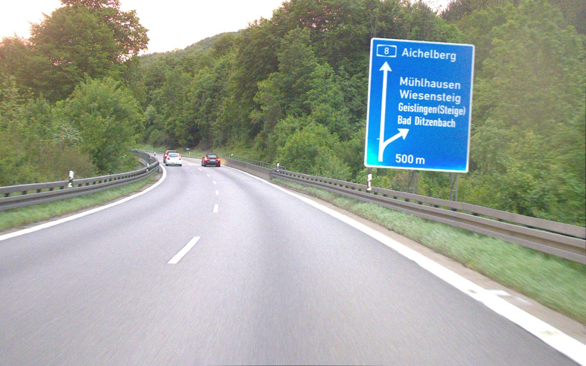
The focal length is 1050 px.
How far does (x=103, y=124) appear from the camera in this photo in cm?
5911

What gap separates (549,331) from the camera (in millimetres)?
9992

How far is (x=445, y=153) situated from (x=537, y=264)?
31.3 meters

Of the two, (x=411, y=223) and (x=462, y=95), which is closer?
(x=411, y=223)

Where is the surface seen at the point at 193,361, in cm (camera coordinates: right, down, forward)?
(-77, 144, 830)

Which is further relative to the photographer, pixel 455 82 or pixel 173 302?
pixel 455 82

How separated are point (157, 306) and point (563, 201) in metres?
27.1

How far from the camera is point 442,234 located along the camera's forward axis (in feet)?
68.0

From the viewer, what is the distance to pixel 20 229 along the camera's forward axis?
24.2 meters

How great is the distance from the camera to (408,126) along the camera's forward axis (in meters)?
44.9

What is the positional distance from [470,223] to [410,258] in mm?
3788

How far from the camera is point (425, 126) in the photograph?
1770 inches

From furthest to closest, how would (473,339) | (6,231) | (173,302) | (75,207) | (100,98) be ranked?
(100,98) → (75,207) → (6,231) → (173,302) → (473,339)

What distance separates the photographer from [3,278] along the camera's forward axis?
14017 millimetres

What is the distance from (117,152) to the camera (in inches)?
2749

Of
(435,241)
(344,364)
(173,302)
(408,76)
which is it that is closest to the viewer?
(344,364)

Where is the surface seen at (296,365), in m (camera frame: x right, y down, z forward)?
(0.04, 1.43, 8.11)

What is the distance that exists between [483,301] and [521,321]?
64.2 inches

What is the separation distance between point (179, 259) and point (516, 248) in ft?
17.5

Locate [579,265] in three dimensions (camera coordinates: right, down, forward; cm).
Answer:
(391, 117, 1419)

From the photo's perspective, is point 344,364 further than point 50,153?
No

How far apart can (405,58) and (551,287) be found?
108ft

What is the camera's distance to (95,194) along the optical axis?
39692mm
